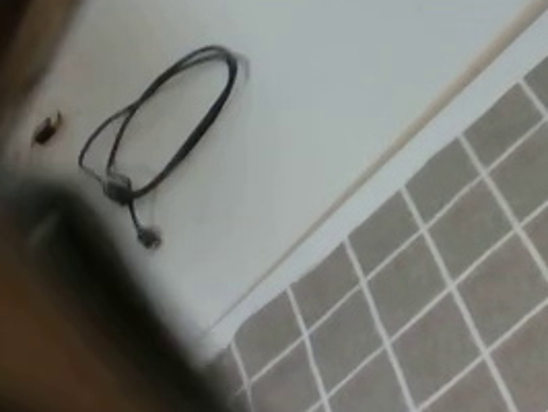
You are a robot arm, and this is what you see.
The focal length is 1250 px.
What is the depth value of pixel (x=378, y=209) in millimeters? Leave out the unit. 620
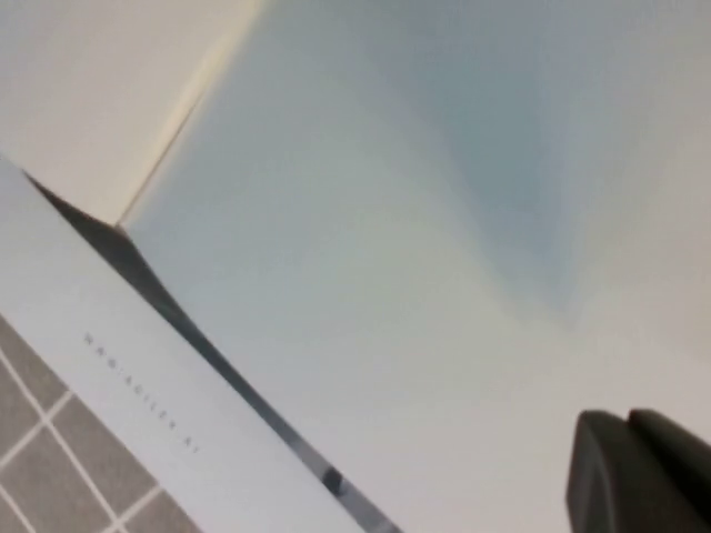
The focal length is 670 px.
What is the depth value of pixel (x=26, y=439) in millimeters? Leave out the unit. 264
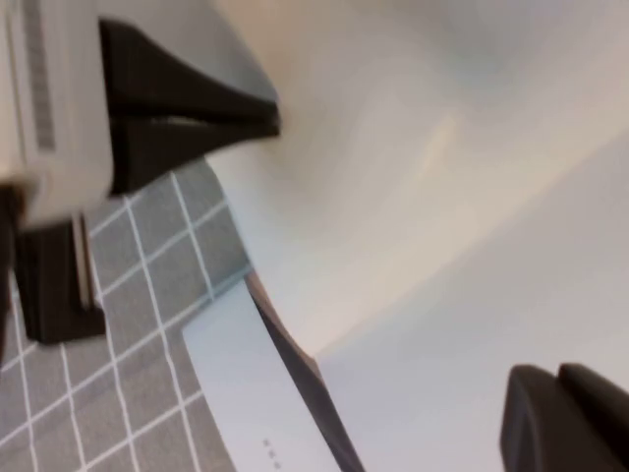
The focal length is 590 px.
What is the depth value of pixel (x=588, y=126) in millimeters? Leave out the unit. 223
